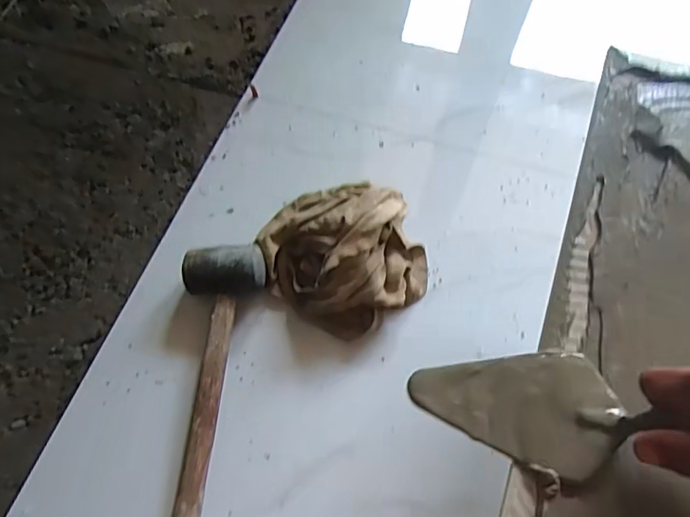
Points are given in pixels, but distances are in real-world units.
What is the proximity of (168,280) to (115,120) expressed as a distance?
25.9cm

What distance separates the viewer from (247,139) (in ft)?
2.15

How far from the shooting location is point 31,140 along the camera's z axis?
672 millimetres

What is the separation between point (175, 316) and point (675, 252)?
47.6 cm

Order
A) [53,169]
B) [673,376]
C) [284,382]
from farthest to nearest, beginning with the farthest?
[53,169] > [284,382] > [673,376]

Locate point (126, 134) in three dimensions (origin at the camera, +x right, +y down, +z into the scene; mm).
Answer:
(-291, -166, 667)

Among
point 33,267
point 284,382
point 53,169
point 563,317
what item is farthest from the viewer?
point 53,169

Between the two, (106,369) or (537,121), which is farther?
(537,121)

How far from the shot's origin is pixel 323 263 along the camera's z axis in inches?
20.60

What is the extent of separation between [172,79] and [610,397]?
662 mm

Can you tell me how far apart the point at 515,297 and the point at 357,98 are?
34.0cm

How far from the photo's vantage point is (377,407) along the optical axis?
1.677 feet

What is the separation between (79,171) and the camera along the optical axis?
63.8 centimetres

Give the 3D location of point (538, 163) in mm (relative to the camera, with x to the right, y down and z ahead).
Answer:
(248, -122, 640)

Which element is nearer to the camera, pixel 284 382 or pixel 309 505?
pixel 309 505

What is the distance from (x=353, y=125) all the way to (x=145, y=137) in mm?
280

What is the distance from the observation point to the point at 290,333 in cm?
54.2

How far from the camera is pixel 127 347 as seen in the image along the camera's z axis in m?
0.54

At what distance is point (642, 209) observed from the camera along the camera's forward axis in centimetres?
40.7

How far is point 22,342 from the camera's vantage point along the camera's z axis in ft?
1.79

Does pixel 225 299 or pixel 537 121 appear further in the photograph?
pixel 537 121

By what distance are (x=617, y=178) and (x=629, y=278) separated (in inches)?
3.57

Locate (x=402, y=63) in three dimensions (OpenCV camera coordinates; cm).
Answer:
(8.2, -28.1, 71.8)
